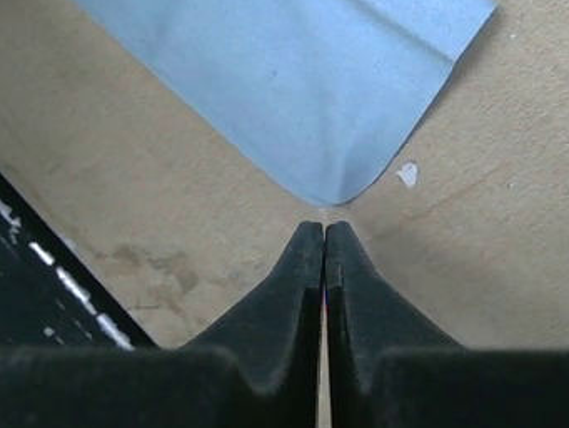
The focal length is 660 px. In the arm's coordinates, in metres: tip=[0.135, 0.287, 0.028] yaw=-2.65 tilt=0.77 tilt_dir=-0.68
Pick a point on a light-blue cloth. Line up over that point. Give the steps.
Light-blue cloth: pixel (297, 22)
Where the gripper would land: (353, 213)
Gap right in the image ≈ -0.013 m
Gap up in the image ≈ 0.047 m
Image right, in the arm's axes = (cos(yaw), sin(yaw)) = (cos(-2.65), sin(-2.65)) = (-0.882, -0.472)
Image up, in the arm's axes = (-sin(yaw), cos(yaw)) = (0.472, -0.882)
Move = gap right × image right + gap up × image up = -0.013 × (-0.882, -0.472) + 0.047 × (0.472, -0.882) = (0.034, -0.035) m
Goal = tip + move = (0.135, 0.287) + (0.034, -0.035) = (0.169, 0.252) m
Distance to move = √(0.034² + (-0.035)²) = 0.049 m
Lined up to begin with (within 0.02 m)? 0.049 ≥ 0.02, so no
